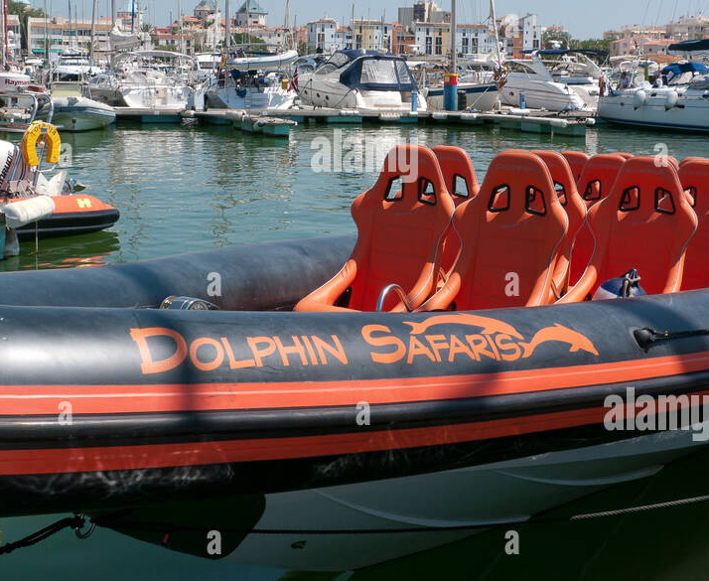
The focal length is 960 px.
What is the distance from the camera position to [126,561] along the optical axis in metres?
5.03

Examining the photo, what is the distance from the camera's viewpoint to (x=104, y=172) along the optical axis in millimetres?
20162

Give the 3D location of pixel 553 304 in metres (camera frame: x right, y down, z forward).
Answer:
(1.02, 0.07, 4.92)

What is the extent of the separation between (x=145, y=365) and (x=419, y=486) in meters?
1.47

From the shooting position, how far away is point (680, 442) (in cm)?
516

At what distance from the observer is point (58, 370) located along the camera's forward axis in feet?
11.2

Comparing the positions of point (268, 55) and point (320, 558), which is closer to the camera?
point (320, 558)

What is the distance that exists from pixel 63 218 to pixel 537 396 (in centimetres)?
944

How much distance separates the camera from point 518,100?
3455cm

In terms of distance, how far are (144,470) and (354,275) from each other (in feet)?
9.09

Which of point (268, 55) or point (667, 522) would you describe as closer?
point (667, 522)

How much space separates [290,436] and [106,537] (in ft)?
6.68

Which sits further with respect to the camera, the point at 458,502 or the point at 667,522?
the point at 667,522

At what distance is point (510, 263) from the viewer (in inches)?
223

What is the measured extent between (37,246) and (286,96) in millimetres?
21992

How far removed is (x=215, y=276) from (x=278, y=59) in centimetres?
3257

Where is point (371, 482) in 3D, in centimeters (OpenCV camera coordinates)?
(7, 80, 415)

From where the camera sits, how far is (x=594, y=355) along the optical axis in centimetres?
442

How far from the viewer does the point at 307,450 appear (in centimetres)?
381

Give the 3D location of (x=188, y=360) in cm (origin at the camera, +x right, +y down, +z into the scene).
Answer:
(-61, 25, 360)

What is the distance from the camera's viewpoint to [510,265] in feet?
18.6

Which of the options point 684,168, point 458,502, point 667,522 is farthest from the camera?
point 684,168

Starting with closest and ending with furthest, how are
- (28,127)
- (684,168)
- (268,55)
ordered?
1. (684,168)
2. (28,127)
3. (268,55)
